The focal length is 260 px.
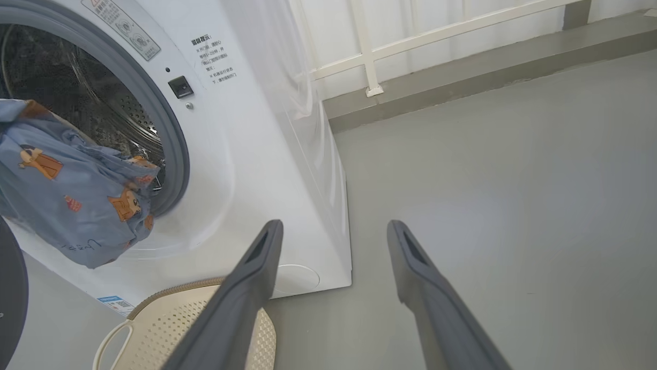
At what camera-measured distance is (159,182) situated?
0.42 metres

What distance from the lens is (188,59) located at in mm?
276

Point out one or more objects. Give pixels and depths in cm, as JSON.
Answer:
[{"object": "white railing", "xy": [370, 52], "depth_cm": 101.0}]

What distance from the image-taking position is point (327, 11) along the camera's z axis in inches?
37.22

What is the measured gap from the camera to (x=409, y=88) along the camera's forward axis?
1.05 m

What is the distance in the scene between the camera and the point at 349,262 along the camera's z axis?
56.1 centimetres

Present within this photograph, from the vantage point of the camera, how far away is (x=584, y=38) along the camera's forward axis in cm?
94.3

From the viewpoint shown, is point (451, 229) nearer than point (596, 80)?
Yes

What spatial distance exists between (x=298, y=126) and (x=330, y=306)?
1.225 feet

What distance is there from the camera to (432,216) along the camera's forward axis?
639 mm

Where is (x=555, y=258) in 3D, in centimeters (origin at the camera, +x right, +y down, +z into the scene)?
(41.7, 13.5, 46.7)

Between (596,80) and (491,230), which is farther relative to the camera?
(596,80)

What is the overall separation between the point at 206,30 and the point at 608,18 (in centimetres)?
159.5

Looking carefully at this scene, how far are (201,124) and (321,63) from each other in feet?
2.73

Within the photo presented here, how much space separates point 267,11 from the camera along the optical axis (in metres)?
0.37

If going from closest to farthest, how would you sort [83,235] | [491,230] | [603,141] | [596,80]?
[83,235] → [491,230] → [603,141] → [596,80]

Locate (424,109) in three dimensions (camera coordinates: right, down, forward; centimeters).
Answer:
(38.8, -30.5, 105.7)

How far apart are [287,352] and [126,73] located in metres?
0.52
